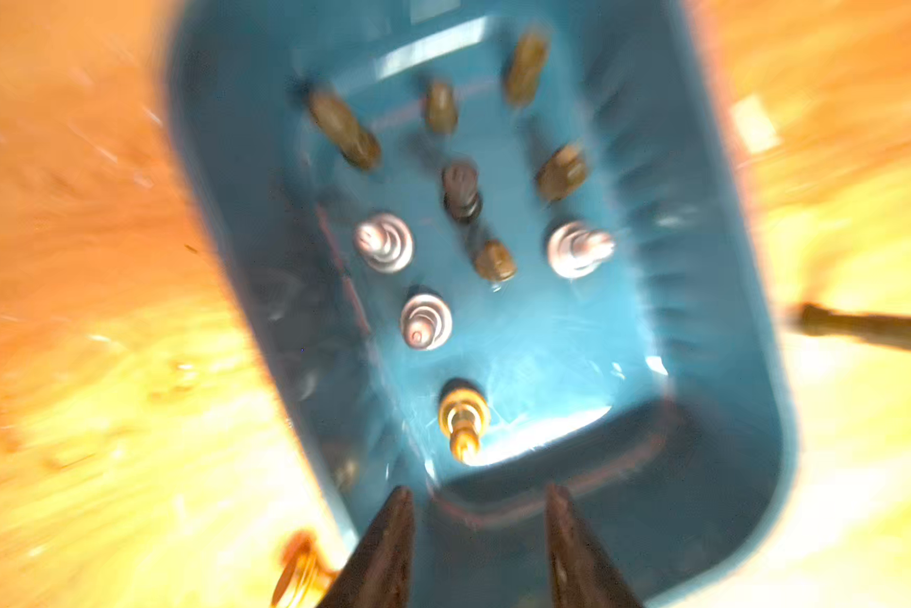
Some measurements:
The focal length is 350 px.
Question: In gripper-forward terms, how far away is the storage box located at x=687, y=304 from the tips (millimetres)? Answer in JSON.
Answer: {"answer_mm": 78}

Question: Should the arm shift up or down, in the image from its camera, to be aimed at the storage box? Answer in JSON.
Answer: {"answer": "up"}

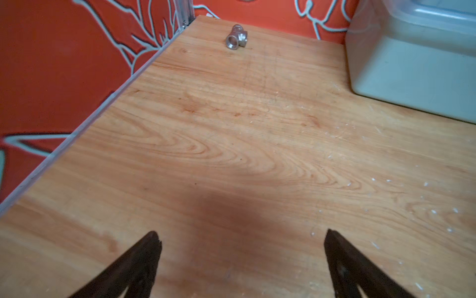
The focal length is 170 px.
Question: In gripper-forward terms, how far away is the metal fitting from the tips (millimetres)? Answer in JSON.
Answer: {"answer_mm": 312}

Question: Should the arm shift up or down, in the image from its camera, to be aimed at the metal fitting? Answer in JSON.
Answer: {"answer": "up"}

